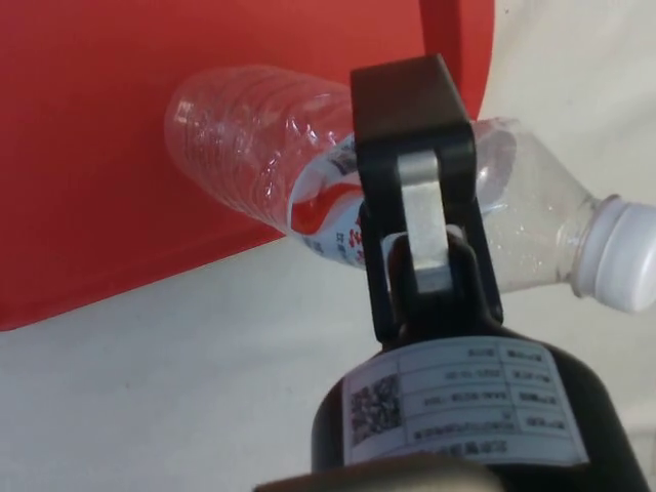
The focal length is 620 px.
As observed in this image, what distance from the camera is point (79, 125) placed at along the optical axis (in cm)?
36.5

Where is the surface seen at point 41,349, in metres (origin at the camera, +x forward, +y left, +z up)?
(0.447, 0.205, -0.065)

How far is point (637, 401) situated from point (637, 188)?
0.990 ft

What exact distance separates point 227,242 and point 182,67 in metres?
0.124

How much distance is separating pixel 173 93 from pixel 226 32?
4.7 cm

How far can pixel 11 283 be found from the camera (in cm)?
40.9

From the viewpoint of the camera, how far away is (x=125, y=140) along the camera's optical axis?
14.85 inches

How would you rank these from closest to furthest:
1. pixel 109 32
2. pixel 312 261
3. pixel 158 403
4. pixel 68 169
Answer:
pixel 109 32 < pixel 68 169 < pixel 312 261 < pixel 158 403

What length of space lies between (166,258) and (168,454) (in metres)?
0.208

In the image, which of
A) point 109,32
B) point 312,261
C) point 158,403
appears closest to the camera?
point 109,32

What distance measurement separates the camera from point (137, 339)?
0.466m

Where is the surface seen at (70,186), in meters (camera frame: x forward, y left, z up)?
(0.384, 0.159, 0.044)

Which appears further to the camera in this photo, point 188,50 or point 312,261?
point 312,261

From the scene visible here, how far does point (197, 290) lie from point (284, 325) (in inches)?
3.15

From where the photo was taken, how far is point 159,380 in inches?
19.47

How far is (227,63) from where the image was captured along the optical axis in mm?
367

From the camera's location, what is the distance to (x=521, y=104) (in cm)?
44.0

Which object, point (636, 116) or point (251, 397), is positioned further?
point (251, 397)

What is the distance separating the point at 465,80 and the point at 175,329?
27.2cm

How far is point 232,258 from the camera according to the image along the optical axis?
44.9 cm

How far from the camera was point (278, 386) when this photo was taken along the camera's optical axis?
536 mm

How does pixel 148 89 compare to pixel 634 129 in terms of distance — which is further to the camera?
pixel 634 129

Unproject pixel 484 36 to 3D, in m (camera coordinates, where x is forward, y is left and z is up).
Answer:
(0.373, -0.092, 0.131)
